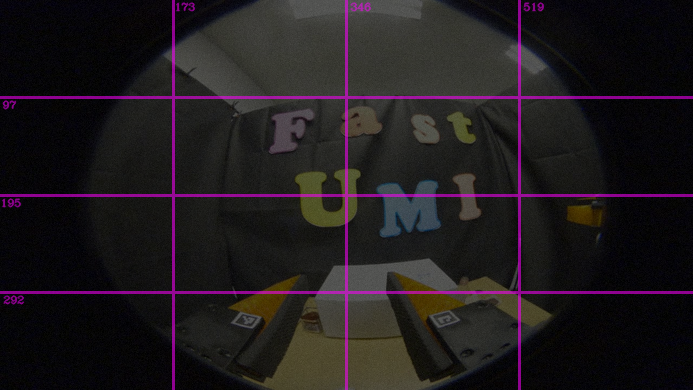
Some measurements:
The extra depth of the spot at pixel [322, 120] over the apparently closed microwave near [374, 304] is 64.0 centimetres.
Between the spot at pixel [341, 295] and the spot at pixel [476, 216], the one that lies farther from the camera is the spot at pixel [476, 216].
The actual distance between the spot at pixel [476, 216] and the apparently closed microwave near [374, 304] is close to 92.4 centimetres.
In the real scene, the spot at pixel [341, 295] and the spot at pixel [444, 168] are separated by 99.4 centimetres, point to point.
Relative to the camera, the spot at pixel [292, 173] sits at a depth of 95.4 centimetres.
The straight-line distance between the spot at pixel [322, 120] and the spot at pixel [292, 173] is 46.7 centimetres.
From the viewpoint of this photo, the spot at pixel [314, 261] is 87.0 centimetres away.
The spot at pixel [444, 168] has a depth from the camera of 97.4 centimetres.
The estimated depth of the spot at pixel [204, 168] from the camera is 74.7 centimetres.
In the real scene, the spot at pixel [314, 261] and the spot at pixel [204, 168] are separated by 88.5 centimetres, point to point.
